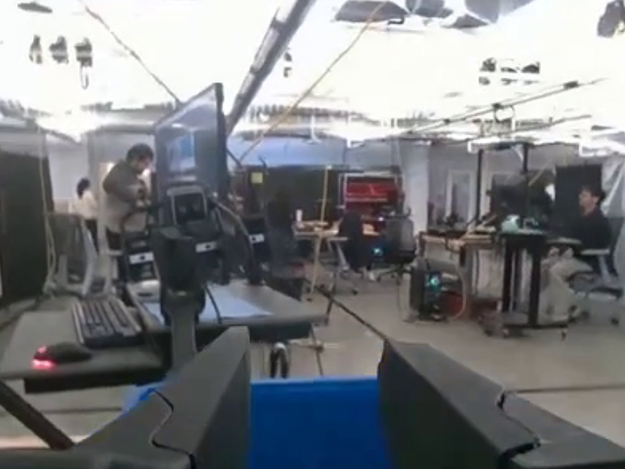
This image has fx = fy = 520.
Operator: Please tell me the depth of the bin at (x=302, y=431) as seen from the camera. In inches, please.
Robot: Maybe 26.2 inches.
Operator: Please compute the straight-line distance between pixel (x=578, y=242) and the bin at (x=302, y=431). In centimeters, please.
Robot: The distance is about 534.6 centimeters.
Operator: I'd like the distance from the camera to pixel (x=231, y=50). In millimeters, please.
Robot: The camera is 4758 millimeters from pixel (x=231, y=50).
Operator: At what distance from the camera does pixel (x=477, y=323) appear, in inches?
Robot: Depth: 202.9 inches.
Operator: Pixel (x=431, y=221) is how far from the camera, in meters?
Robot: Pixel (x=431, y=221) sits about 5.711 meters away.
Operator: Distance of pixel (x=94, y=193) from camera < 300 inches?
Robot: yes
